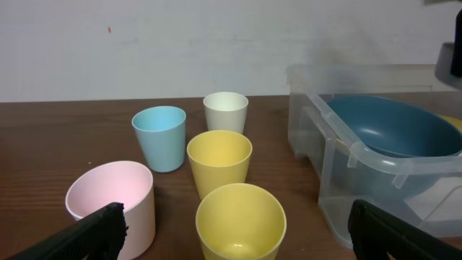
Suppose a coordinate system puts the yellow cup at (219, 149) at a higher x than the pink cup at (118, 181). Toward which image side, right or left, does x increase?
right

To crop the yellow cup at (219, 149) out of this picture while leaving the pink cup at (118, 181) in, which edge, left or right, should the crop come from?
right

